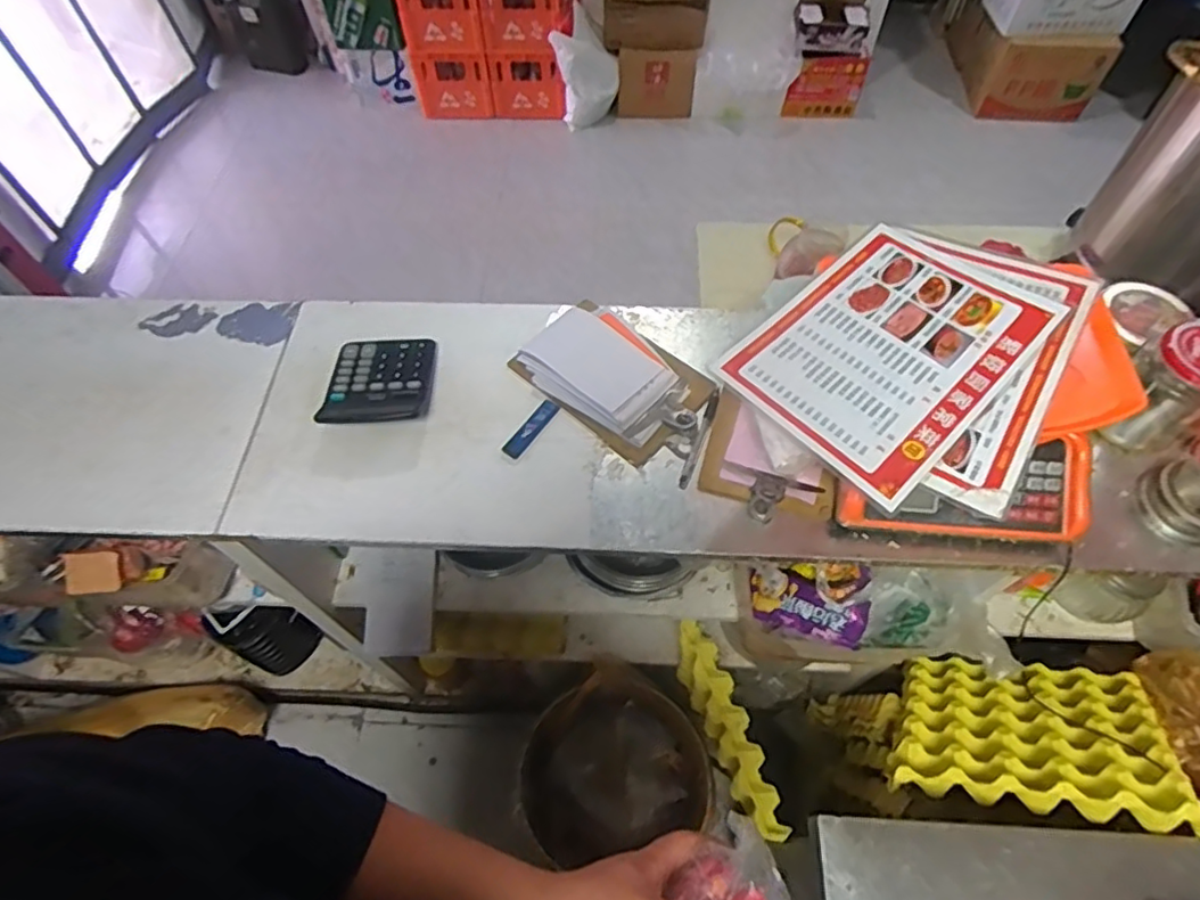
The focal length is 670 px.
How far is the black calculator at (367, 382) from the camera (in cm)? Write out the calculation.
Edge pixels: (329, 382), (433, 381)
Real size ≈ 12.4 cm
Size in the image = √((433 - 329)² + (382 - 381)²) = 104 px
Depth = focal length × real size / size in the image = 670 × 12.4 / 104 = 79.9 cm
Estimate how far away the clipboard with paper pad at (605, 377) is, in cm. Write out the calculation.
Edge pixels: (546, 325), (694, 443)
Real size ≈ 22.3 cm
Size in the image = √((694 - 546)² + (443 - 325)²) = 189 px
Depth = focal length × real size / size in the image = 670 × 22.3 / 189 = 79.1 cm
